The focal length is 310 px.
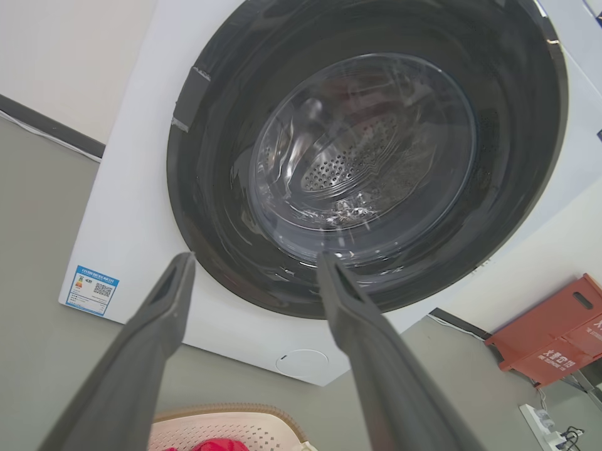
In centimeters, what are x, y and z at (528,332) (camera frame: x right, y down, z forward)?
(112.1, 53.2, 162.2)

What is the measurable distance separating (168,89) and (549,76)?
416 mm

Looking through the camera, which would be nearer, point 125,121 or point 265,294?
point 125,121

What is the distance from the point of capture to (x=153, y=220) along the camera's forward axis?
0.413 meters

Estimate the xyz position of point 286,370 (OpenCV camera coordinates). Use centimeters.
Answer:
(-3.4, 32.1, 66.9)

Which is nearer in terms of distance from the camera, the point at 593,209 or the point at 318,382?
the point at 318,382

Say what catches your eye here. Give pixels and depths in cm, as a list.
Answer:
- power strip [540,426]: 134.6 cm
- red crate [561,332]: 152.9 cm

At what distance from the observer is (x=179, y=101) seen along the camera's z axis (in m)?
0.311

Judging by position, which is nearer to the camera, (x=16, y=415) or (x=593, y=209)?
(x=16, y=415)

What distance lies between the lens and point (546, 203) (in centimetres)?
49.0

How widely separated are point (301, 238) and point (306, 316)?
0.457 feet

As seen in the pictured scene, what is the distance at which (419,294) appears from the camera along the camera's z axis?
56.0 cm

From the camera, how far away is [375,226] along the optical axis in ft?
1.743

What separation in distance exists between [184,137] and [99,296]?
0.344 metres

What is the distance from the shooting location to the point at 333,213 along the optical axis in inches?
19.83

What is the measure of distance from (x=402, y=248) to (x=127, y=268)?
45.2 centimetres

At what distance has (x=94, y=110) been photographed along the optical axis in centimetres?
83.0

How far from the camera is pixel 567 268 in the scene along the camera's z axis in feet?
4.978
